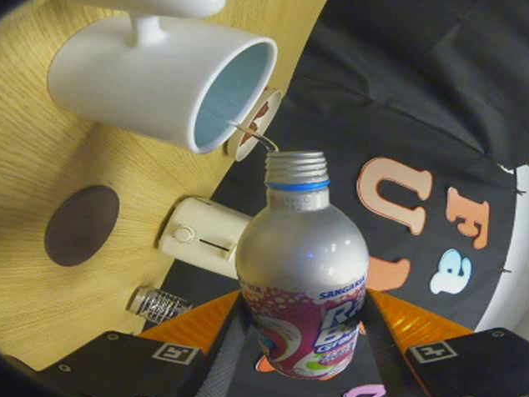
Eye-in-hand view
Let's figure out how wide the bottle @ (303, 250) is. 58 millimeters
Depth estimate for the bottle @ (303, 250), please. 106 millimeters
